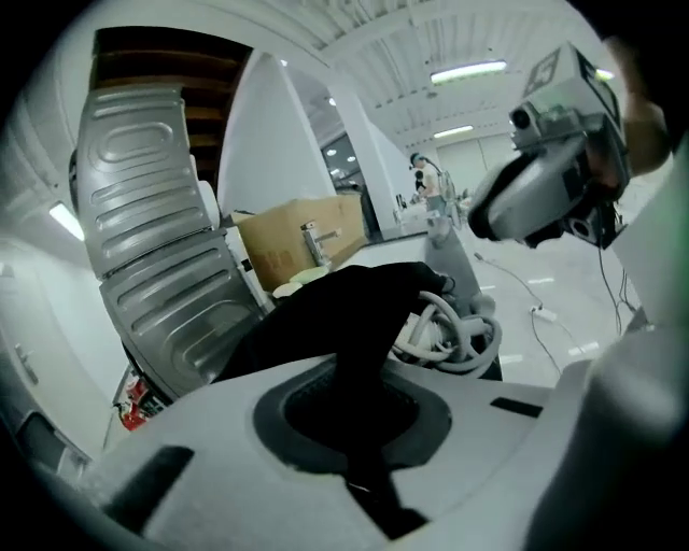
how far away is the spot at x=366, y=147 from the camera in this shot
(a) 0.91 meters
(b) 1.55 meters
b
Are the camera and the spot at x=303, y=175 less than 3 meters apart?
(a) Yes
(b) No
a
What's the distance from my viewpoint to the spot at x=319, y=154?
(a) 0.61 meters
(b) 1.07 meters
b
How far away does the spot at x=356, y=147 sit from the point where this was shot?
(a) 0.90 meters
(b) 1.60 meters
b
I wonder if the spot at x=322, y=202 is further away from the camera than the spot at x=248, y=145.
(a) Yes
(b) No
b
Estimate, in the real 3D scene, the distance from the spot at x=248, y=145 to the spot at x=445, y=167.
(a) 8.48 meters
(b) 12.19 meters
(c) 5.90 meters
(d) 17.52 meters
c
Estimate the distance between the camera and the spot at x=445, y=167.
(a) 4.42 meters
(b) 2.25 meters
a
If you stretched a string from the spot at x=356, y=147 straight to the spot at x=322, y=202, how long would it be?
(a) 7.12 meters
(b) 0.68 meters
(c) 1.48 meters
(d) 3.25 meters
c
